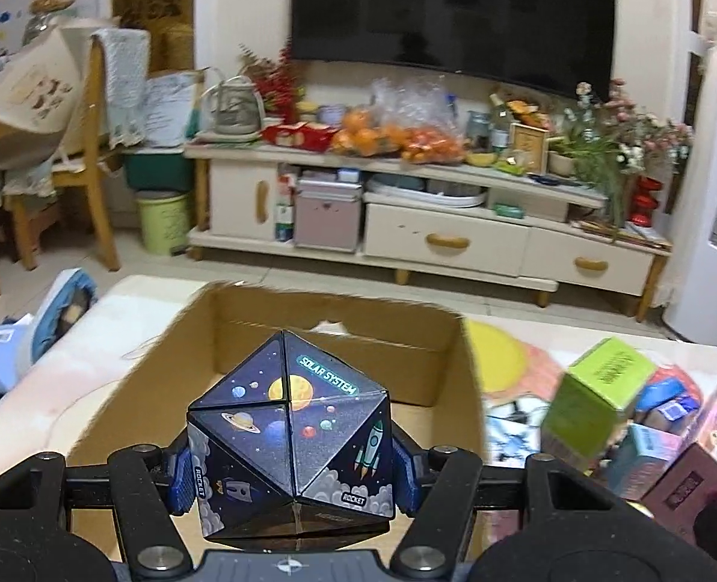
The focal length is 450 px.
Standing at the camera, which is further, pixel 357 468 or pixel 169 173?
pixel 169 173

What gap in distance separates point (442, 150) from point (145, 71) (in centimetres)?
113.8

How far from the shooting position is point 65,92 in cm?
119.2

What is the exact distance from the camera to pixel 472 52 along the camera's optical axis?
4.543ft

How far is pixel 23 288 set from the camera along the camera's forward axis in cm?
136.8

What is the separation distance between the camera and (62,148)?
1.331 m

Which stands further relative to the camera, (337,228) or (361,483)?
(337,228)

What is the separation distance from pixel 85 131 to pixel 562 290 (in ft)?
5.990

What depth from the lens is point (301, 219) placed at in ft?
4.793

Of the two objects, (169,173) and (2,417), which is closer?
(2,417)

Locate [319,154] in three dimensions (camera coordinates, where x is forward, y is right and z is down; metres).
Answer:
(1.369, -0.115, -0.429)

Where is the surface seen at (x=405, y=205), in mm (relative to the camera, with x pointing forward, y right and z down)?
(1389, 149, -266)

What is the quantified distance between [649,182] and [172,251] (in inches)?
72.90

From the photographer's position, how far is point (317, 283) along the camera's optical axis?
152.4 cm

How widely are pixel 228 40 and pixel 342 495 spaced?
1.841 m

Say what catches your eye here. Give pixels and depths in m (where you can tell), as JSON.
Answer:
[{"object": "TV cabinet", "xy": [439, 227], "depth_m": 1.399}, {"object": "green carton", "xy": [602, 395]}, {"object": "dark solar-system puzzle cube", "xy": [289, 431], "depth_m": 0.110}, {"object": "open cardboard box", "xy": [450, 372]}]

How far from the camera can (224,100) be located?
1.504 m

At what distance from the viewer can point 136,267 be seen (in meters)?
1.546
